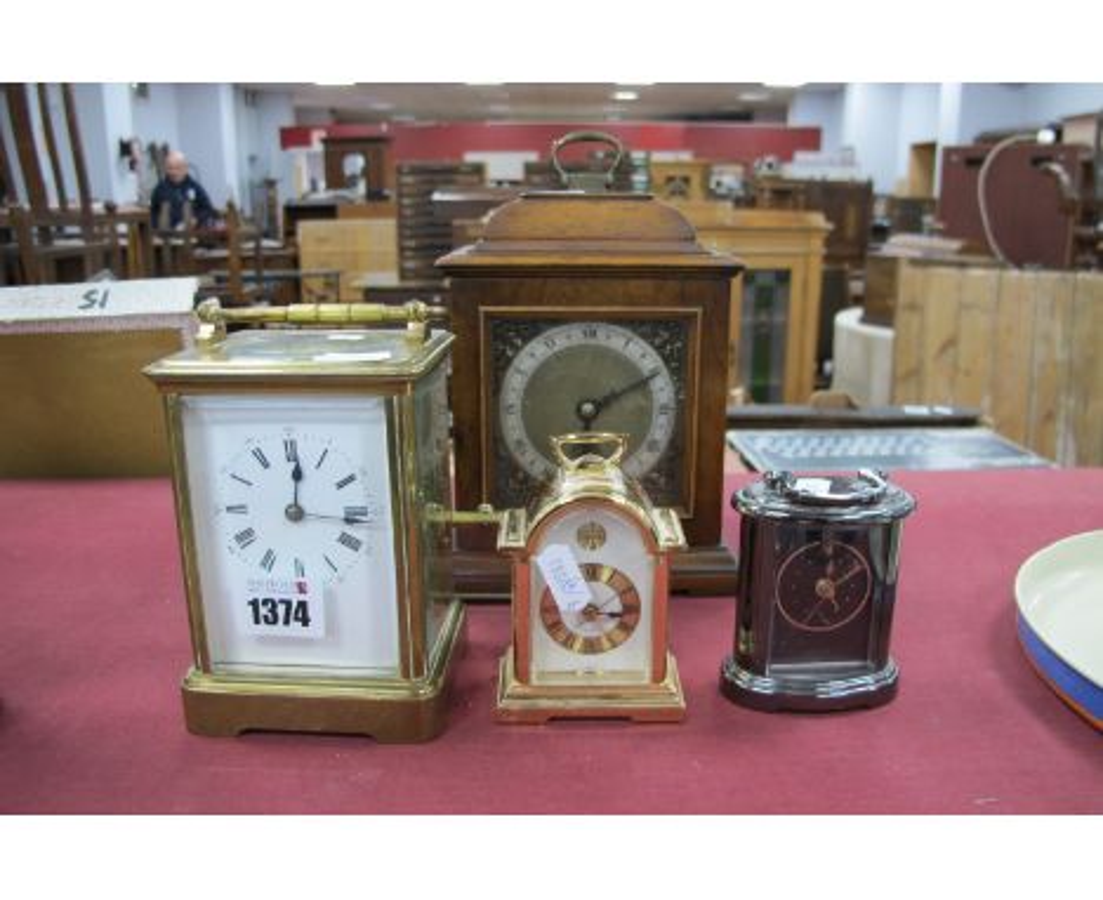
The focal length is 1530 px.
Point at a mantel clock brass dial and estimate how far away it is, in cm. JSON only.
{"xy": [590, 396], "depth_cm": 58.9}
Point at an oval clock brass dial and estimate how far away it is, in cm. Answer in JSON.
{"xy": [823, 585], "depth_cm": 51.0}
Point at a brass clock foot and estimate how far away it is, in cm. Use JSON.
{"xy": [588, 698], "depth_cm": 51.0}
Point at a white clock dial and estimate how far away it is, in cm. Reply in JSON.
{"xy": [293, 533], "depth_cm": 49.2}
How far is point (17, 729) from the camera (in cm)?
51.3
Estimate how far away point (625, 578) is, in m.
0.502
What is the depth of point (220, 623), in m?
0.499
